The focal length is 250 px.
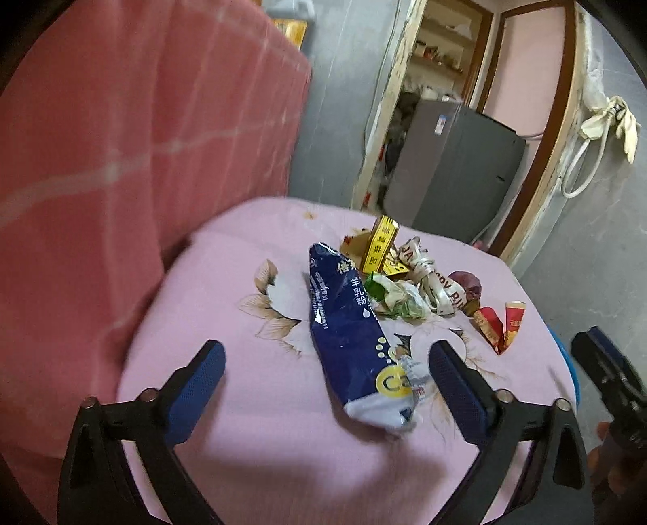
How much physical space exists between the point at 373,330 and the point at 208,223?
0.684 feet

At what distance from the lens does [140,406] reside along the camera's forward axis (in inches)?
2.22

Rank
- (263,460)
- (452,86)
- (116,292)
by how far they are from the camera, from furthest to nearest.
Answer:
(452,86), (116,292), (263,460)

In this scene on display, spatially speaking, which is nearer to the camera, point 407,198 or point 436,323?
point 436,323

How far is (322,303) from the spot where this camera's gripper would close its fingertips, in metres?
0.04

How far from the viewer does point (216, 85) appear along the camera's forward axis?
0.474 ft

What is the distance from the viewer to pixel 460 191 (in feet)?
3.45

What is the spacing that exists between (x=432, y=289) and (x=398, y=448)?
14.3 cm

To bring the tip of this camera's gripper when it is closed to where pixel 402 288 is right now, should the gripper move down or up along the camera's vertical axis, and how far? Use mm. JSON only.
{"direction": "up", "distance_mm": 23}

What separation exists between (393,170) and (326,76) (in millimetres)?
1065

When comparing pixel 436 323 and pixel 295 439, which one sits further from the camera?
pixel 436 323

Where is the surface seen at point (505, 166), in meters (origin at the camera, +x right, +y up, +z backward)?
(0.925, 0.544, -0.938)

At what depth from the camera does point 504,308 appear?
0.24 m

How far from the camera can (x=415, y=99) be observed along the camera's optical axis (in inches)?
47.80

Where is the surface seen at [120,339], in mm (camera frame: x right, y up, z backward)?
(-146, -48, -128)

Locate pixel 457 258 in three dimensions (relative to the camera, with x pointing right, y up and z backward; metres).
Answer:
(0.185, 0.019, -0.313)

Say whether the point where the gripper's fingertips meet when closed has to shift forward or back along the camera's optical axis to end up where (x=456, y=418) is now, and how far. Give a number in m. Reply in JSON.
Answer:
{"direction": "back", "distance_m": 0.055}

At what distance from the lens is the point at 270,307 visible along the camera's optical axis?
0.17 metres

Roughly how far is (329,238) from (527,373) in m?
0.26

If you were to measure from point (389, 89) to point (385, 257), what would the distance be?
1.978ft

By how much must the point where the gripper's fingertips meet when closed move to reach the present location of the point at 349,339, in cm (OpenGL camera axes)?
(1.6, -0.7, -1.8)

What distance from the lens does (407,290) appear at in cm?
19.3

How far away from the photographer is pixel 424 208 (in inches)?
44.38

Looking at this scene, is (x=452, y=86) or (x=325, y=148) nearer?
(x=325, y=148)

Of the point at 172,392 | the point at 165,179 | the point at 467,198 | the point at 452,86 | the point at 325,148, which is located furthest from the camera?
the point at 452,86

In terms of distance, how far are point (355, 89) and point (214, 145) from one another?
537 mm

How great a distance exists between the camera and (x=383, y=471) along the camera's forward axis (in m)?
0.10
